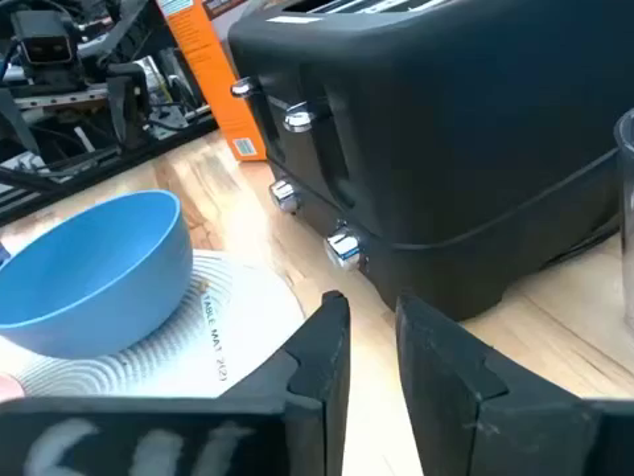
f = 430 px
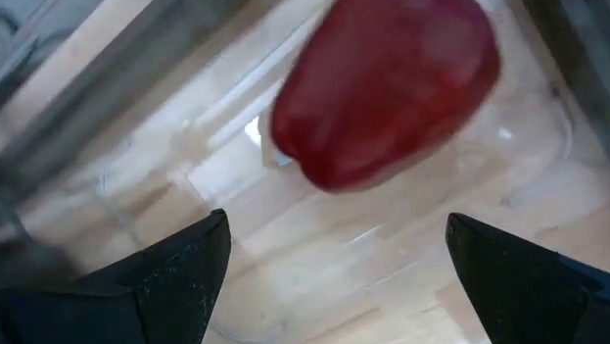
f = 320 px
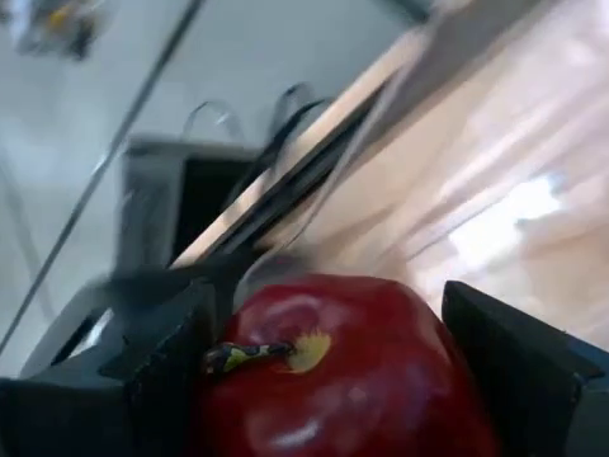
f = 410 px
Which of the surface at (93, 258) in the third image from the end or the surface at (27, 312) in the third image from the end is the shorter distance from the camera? The surface at (27, 312) in the third image from the end, it seems.
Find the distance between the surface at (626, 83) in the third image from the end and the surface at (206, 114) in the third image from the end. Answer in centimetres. The distance is about 65.0 cm.
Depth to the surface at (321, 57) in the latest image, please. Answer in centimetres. About 116.9 cm from the camera.
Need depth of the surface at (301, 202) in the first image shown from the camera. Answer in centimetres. Around 35.3 cm.
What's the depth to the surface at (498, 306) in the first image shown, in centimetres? That's 25.7 cm.
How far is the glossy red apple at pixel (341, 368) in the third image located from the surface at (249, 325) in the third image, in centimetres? Best guess: 2.3 cm.
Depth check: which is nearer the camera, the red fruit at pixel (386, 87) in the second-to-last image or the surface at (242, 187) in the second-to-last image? It looks like the red fruit at pixel (386, 87) in the second-to-last image is nearer.
